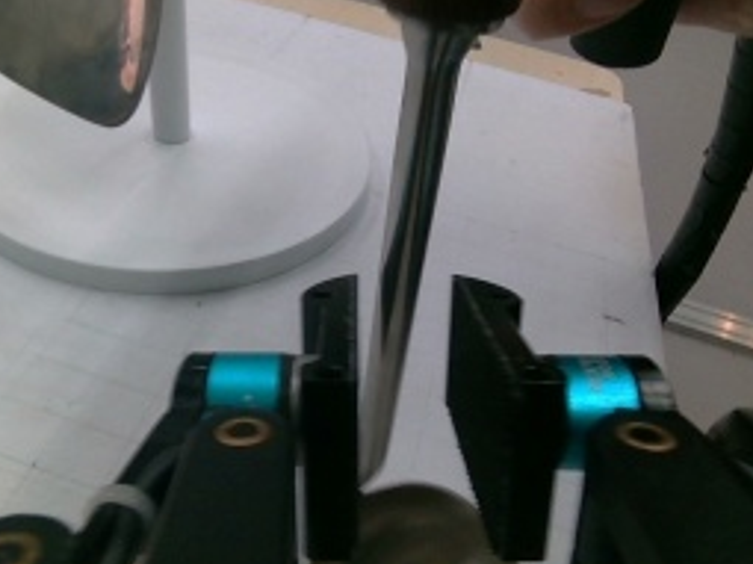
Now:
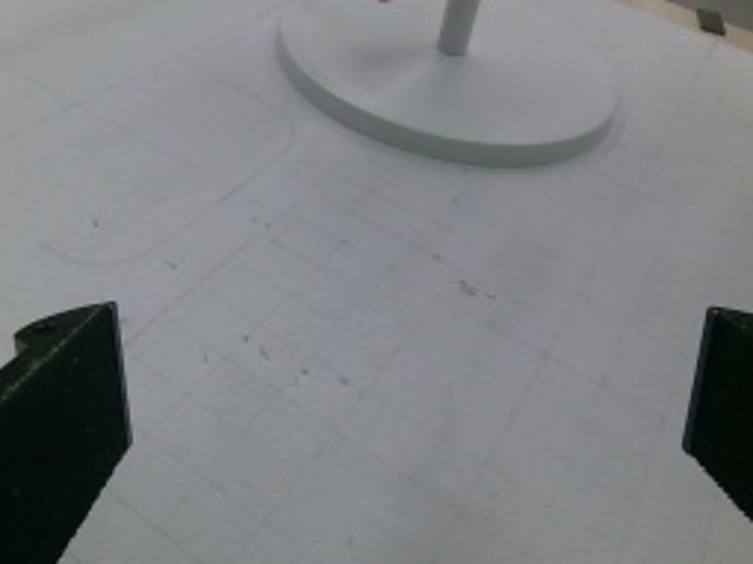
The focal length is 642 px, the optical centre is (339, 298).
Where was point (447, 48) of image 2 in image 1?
[167, 137]
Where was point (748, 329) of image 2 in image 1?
on the gripper
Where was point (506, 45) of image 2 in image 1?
[238, 119]
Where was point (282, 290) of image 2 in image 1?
out of view
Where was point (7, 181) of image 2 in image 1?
out of view
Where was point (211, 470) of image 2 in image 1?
out of view
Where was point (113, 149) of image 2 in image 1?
out of view
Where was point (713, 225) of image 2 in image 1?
hidden
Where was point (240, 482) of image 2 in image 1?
out of view
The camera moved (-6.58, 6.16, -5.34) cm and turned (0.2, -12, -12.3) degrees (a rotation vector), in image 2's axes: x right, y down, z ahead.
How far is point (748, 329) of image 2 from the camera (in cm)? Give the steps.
Same point in image 1: it moves with the camera, so can't triangulate
Depth ≈ 8.8 cm
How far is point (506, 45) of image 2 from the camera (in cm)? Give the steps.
Same point in image 1: (238, 119)
Lens distortion: small
Corrected for the turn = (238, 119) rotated by (-0.2, 12, 12.3) degrees = (412, 119)
Disparity in x = 412 − 506 = -94 px
Pixels from centre = 412 − 339 = 73 px
Depth = (focal length × move right − pixels from centre × move ahead) ÷ disparity = (642 × (-6.58) − 73 × (-5.34)) ÷ (-94) = (-4224.36 − (-389.82)) ÷ (-94) = -3834.54 ÷ (-94) = 40.8 cm
